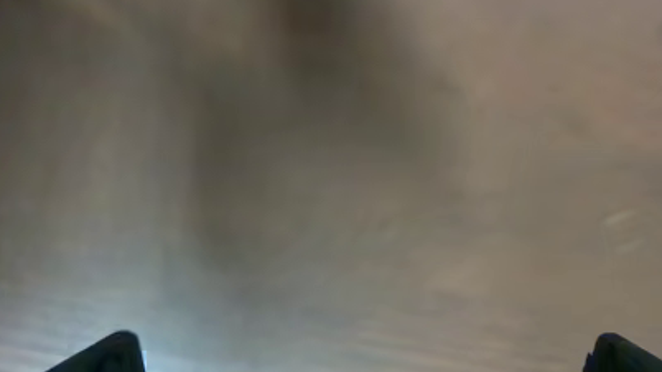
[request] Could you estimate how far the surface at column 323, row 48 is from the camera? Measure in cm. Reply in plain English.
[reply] I'd say 29.6 cm.
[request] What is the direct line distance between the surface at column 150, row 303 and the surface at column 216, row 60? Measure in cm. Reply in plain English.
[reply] Estimated: 12.7 cm.
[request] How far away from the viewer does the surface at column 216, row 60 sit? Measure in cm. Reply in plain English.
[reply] It's 28.3 cm away.
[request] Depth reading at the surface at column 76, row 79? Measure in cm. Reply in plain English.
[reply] 26.7 cm from the camera.
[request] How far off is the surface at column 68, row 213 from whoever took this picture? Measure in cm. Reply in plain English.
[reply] The camera is 25.7 cm from the surface at column 68, row 213.
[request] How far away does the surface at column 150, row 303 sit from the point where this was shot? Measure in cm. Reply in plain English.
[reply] Around 25.9 cm.
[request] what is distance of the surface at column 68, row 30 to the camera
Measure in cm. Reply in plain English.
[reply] Around 26.9 cm.
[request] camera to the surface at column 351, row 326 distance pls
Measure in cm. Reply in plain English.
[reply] 27.7 cm or so.
